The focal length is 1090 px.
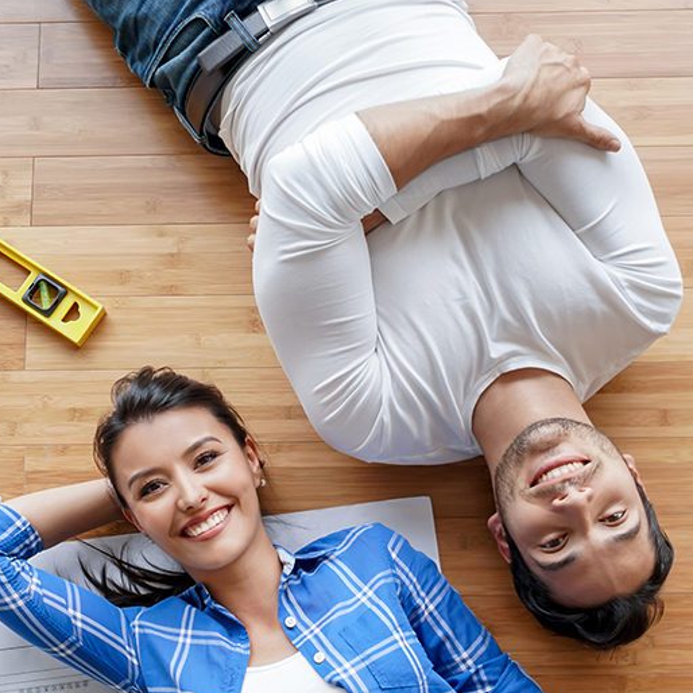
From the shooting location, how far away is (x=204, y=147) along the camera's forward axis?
1.82 meters

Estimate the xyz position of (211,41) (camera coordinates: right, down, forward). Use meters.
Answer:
(-0.20, -0.44, 1.64)

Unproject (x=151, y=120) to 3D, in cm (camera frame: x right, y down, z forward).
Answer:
(-32, -37, 187)

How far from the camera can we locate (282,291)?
4.76 ft

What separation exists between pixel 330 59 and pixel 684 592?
97 cm

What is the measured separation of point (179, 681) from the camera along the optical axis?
1485 millimetres

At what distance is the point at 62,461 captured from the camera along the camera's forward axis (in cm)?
175

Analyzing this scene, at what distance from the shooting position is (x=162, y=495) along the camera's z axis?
4.86ft

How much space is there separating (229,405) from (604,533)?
66 cm

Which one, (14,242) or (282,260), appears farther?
(14,242)

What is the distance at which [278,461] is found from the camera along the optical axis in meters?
1.75

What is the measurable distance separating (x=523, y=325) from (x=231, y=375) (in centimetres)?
51

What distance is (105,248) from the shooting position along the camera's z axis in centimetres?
181

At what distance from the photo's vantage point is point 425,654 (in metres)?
1.53

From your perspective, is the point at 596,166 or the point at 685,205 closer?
the point at 596,166

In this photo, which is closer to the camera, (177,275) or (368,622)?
(368,622)

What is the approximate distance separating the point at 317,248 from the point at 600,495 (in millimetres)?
481

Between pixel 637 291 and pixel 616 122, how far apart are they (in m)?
0.44

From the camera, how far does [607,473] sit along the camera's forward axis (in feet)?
4.54

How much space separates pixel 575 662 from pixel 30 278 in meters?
1.06

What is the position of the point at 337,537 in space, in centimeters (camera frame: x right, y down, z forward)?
(-1, 29, 162)
